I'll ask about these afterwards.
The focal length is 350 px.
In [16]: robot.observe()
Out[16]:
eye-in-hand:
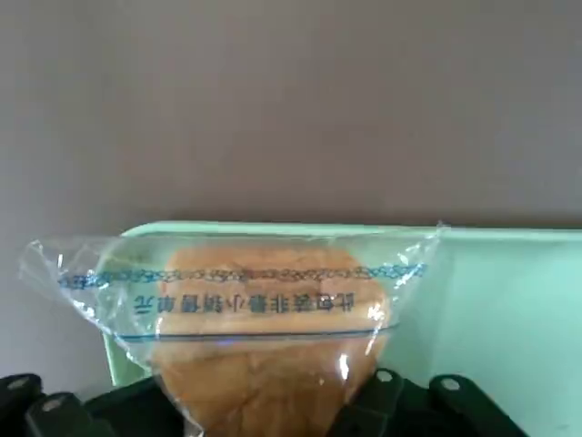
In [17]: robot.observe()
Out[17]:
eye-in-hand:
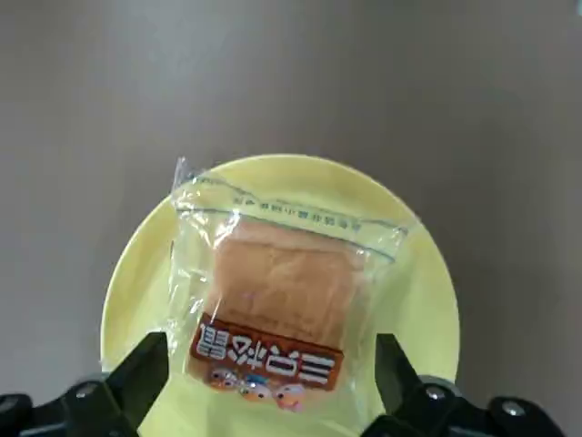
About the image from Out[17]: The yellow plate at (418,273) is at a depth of 20.0 centimeters.
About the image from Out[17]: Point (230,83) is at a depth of 22.2 centimeters.
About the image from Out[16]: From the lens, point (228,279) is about 12.6 centimeters away.
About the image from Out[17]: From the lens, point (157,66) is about 22.1 centimeters away.
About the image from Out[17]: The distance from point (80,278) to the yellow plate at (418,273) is 19.2 centimeters.
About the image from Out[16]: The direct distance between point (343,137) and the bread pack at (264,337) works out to 7.8 centimeters.
